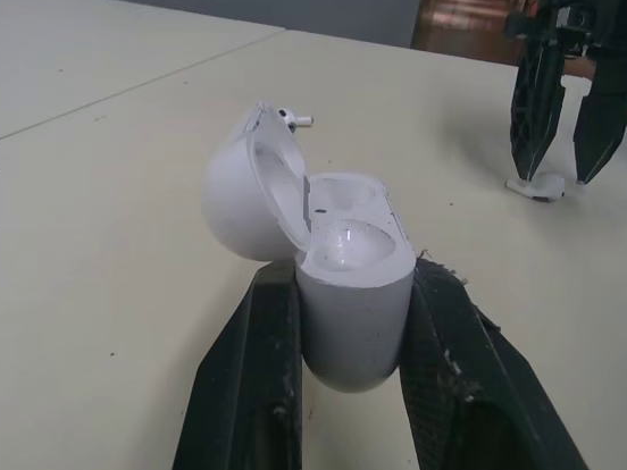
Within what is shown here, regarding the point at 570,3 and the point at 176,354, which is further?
the point at 570,3

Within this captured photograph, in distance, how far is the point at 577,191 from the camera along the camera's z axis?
0.918ft

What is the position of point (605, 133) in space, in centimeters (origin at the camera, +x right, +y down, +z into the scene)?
(16.2, -5.6, 24.5)

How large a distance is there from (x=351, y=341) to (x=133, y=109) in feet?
0.977

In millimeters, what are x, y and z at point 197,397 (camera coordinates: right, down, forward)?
(-16, 22, 60)

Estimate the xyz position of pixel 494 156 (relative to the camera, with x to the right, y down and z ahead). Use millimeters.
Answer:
(125, -55, 309)

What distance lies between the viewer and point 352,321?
73mm

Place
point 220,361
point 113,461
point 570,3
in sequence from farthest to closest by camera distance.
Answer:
point 570,3 → point 113,461 → point 220,361

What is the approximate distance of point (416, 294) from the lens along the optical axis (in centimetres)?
7.5

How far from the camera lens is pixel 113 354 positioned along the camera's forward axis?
0.147 m

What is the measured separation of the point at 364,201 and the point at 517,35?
20.1 centimetres

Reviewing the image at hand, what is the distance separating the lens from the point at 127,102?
0.326 meters

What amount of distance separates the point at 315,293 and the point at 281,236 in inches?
0.45

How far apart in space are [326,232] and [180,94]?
31.3 cm

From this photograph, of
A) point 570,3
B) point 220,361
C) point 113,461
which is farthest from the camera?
point 570,3

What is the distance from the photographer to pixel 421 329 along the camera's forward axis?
7.0cm

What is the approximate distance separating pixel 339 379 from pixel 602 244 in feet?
0.698

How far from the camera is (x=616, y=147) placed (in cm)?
24.7

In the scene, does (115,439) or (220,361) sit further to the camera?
(115,439)

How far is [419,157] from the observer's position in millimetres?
296

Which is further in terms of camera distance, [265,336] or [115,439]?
[115,439]

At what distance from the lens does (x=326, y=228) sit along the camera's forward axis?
0.081 metres

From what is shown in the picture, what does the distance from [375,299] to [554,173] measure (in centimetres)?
27.9
